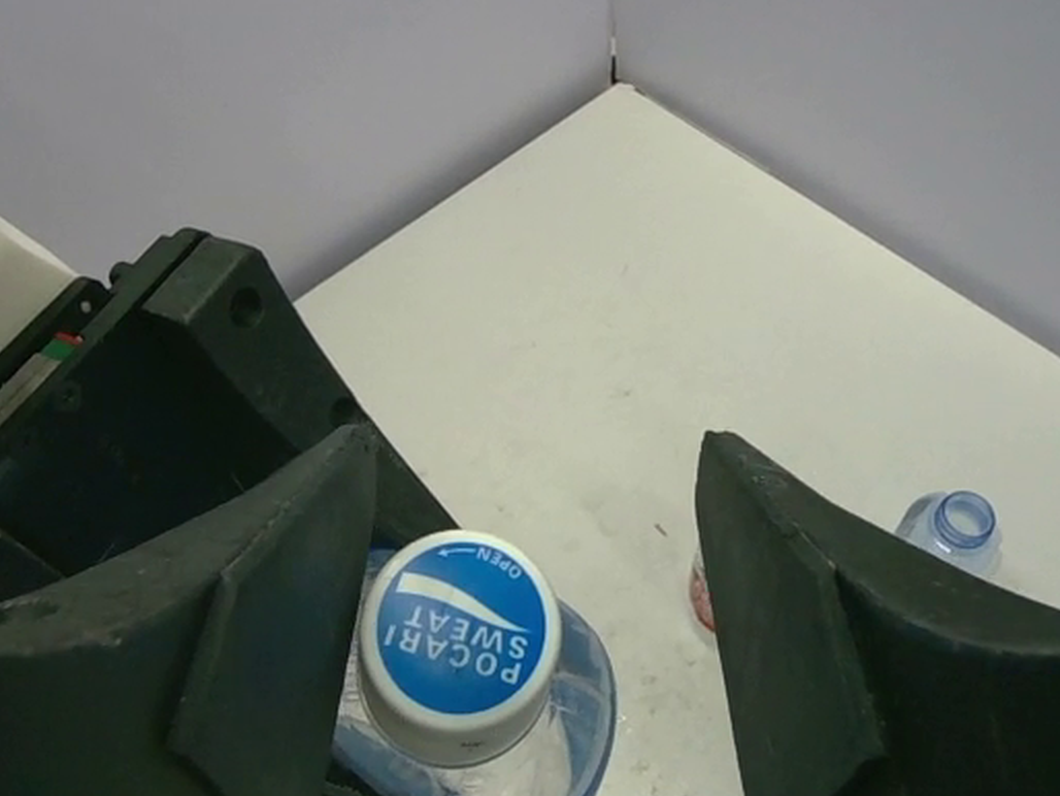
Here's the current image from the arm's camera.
To grasp the blue label at x=462, y=607, the gripper must open about 1 inch.
